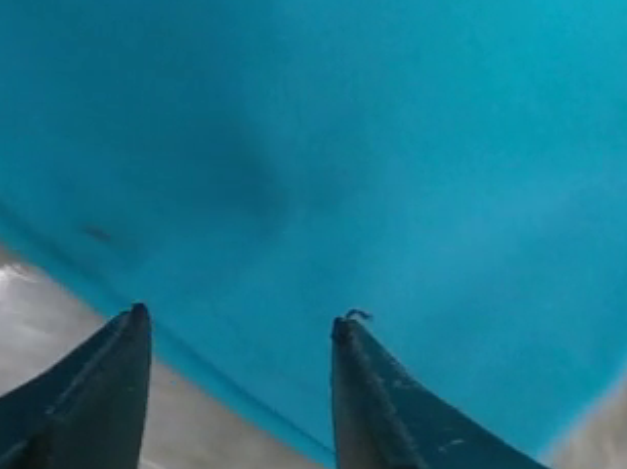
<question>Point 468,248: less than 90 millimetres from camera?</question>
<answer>no</answer>
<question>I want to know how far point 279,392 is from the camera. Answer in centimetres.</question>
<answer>Point 279,392 sits about 19.6 centimetres away.</answer>
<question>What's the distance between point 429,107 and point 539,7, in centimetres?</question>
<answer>roughly 3.2 centimetres</answer>
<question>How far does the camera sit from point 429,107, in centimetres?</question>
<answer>17.7 centimetres, roughly.</answer>
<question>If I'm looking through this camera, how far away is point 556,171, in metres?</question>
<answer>Roughly 0.197 metres.</answer>
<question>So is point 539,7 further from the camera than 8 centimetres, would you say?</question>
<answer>yes</answer>
